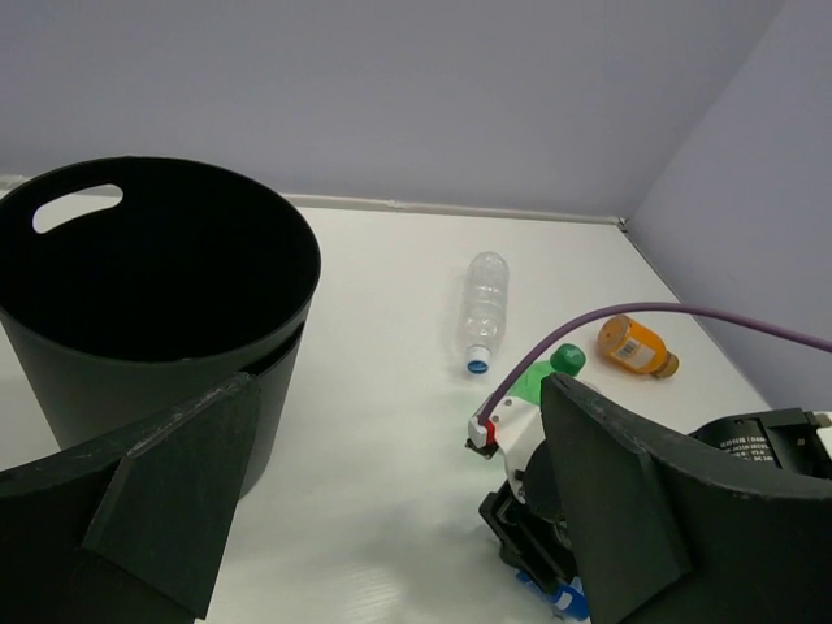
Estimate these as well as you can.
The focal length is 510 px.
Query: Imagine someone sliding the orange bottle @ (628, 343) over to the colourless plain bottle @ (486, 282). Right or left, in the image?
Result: Left
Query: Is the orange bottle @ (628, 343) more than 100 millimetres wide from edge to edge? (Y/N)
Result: N
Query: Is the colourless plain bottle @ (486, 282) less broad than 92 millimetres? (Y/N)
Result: Y
